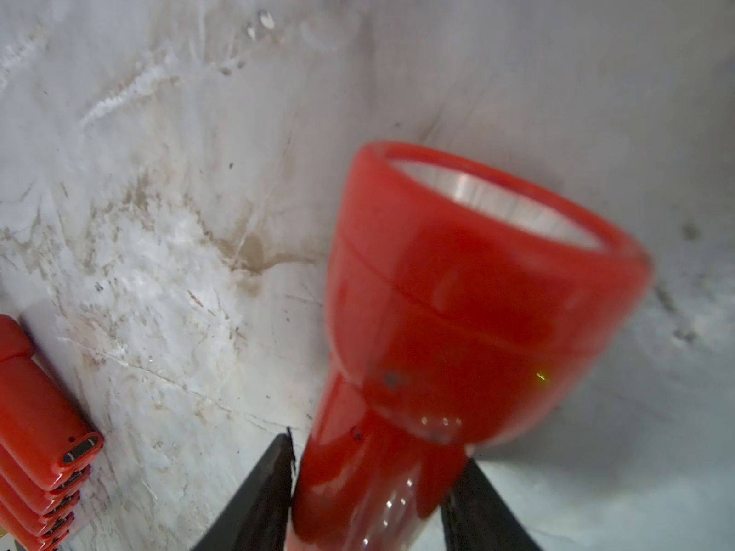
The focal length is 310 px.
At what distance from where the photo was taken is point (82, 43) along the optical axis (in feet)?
0.376

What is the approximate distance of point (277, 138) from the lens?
0.295 feet

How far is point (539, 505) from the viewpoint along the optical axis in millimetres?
88

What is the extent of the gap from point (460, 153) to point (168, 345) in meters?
0.154

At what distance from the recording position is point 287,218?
9.7cm

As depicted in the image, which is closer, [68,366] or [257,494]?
[257,494]

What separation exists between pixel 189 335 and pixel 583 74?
15.9 centimetres

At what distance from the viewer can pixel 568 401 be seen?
0.076 metres

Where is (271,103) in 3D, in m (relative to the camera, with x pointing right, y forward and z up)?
(-0.027, 0.087, 0.046)

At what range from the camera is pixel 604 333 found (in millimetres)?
67

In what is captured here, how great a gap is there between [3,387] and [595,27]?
0.344m

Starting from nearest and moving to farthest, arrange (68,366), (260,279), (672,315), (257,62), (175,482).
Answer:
(672,315), (257,62), (260,279), (175,482), (68,366)

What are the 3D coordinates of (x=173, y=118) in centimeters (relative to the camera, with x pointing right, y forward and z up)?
(-6.7, 10.5, 5.0)

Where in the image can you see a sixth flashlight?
[469, 296]

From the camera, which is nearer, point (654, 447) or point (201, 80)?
point (654, 447)

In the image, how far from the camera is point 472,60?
6.4 cm

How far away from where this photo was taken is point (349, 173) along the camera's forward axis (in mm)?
81

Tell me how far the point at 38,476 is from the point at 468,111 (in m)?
0.321
